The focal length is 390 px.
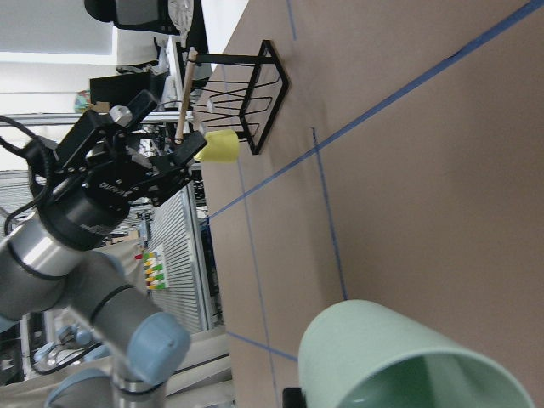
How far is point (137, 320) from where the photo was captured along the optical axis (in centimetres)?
50.4

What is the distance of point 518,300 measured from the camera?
38.1 cm

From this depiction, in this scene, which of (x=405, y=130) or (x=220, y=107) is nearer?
(x=405, y=130)

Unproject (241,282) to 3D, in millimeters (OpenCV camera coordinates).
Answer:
(-93, 237, 1163)

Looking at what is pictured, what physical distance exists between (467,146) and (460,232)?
0.310ft

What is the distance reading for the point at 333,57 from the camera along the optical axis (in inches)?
24.18

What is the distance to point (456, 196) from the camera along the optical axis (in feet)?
1.425

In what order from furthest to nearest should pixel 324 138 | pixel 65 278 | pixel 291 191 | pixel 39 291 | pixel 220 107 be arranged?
pixel 220 107 → pixel 291 191 → pixel 324 138 → pixel 65 278 → pixel 39 291

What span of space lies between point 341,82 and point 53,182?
0.419 m

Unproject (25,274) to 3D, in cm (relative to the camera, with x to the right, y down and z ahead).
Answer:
(-28.0, 8.1, 44.5)

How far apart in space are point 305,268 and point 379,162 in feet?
1.029

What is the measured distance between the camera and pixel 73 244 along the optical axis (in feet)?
1.461

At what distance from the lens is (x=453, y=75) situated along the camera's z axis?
1.375 feet

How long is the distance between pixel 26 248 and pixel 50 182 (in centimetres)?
8.1

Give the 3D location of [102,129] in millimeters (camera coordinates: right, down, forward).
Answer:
(-180, -77, 414)

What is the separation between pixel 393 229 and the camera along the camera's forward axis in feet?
1.751

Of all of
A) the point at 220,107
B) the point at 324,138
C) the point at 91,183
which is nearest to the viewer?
the point at 91,183

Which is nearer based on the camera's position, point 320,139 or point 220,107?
point 320,139

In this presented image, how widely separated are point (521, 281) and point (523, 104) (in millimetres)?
167

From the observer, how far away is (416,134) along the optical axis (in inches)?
18.72

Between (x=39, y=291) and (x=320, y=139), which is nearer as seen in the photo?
(x=39, y=291)

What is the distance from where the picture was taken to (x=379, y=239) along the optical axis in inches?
22.24

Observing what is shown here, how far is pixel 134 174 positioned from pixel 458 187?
367 mm
